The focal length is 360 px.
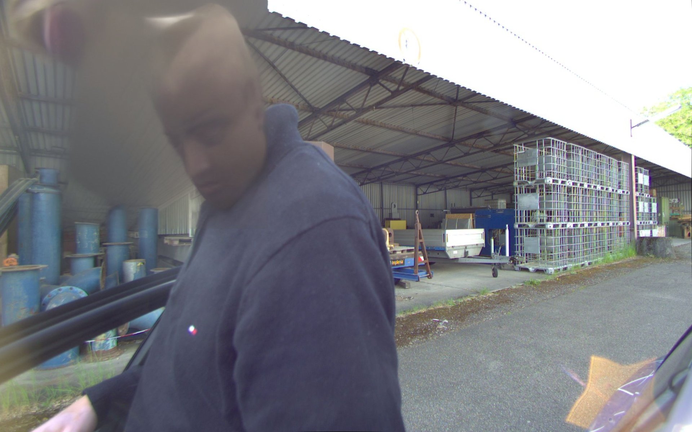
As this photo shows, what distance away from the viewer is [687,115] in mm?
44721

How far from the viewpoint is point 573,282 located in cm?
805

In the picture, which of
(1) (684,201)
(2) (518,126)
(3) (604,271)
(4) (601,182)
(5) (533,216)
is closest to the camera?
(3) (604,271)

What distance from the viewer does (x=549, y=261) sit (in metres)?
10.2

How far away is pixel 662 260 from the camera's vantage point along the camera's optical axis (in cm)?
1203

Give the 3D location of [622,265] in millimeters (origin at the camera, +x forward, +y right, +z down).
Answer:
(10624, 8358, 1542)

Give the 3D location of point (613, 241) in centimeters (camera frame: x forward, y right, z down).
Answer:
(1316, 1001, 103)

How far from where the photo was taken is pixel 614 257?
11.7 meters

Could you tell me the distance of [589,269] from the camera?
9854mm

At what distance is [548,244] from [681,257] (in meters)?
6.55

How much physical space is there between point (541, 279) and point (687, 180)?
36164 mm

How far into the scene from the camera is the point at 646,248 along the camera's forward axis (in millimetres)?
13524

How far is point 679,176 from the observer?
107ft

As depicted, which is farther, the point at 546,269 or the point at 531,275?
the point at 546,269

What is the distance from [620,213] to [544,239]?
16.0ft

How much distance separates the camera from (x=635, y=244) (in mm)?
13858

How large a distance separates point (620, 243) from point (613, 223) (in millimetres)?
1798

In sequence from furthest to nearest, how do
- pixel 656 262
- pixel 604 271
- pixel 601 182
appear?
pixel 601 182
pixel 656 262
pixel 604 271

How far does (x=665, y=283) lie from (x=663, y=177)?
114ft

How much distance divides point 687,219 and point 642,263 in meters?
22.4

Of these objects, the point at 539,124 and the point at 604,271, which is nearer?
the point at 604,271

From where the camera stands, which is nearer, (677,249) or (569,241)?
(569,241)

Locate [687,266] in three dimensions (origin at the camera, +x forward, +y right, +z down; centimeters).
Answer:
(1046, 1013, 154)
